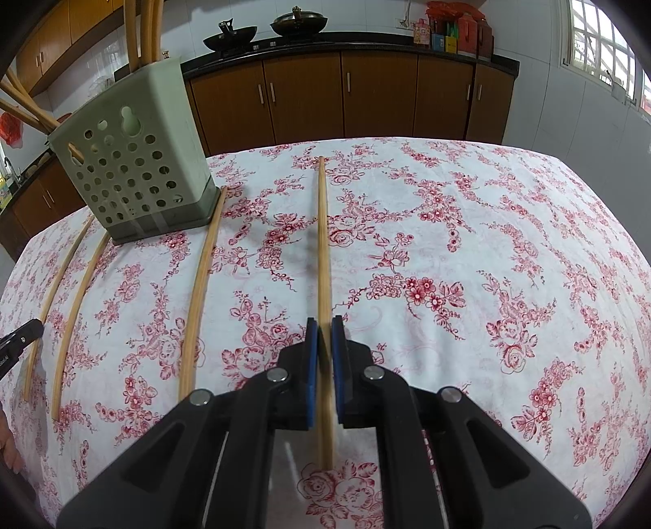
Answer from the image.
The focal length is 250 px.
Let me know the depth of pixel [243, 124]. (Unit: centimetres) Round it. Maybe 112 cm.
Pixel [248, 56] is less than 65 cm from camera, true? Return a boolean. False
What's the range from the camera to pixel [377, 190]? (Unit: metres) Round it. 0.21 m, roughly.
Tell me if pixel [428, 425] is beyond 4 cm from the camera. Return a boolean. True
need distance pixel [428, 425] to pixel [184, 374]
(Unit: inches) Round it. Looks like 5 in.
